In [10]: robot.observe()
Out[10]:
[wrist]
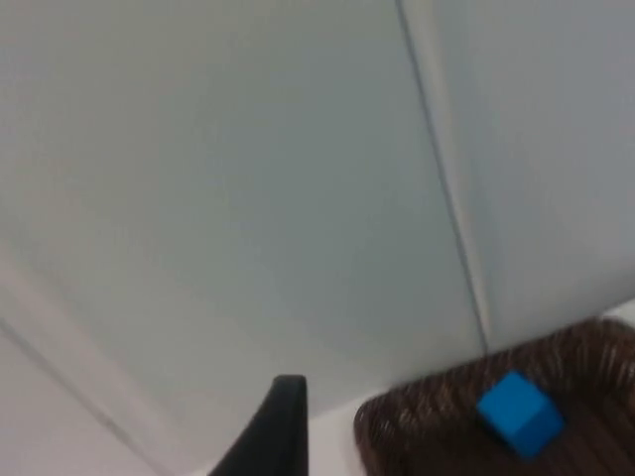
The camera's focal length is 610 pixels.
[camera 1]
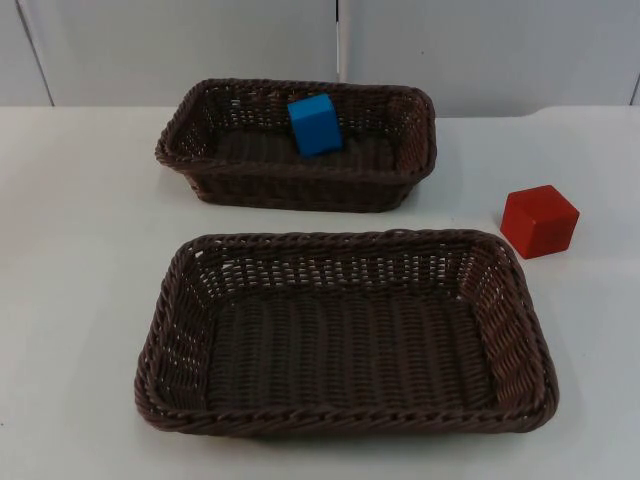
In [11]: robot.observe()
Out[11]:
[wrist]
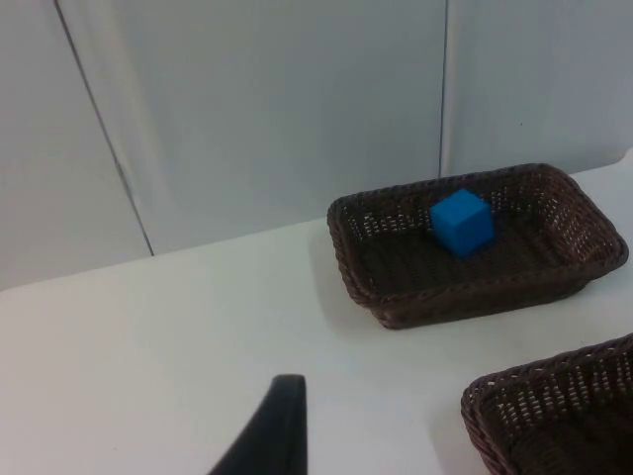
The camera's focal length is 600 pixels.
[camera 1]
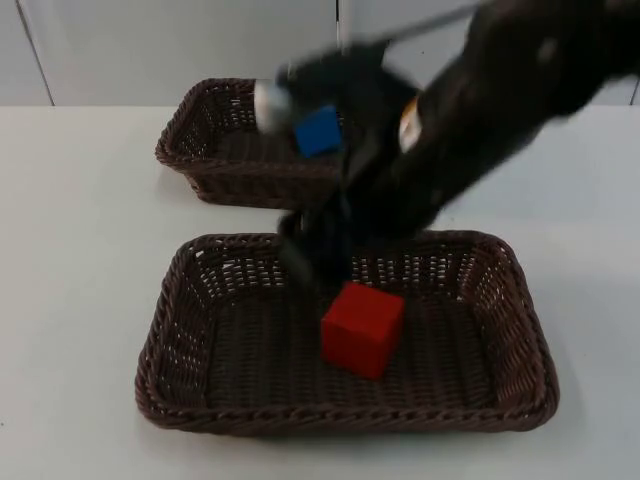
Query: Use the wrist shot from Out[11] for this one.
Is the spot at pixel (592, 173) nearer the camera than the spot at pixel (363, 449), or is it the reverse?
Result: The spot at pixel (363, 449) is nearer the lens.
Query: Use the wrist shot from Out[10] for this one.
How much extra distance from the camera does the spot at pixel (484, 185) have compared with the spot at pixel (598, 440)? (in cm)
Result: 44.8 centimetres behind.
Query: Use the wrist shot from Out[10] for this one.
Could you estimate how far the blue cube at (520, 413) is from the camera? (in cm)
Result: Around 9.7 centimetres.
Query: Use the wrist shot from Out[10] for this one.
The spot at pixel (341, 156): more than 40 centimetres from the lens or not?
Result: yes
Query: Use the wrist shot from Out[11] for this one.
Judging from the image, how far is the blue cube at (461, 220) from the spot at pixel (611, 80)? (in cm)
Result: 30.8 centimetres or so.
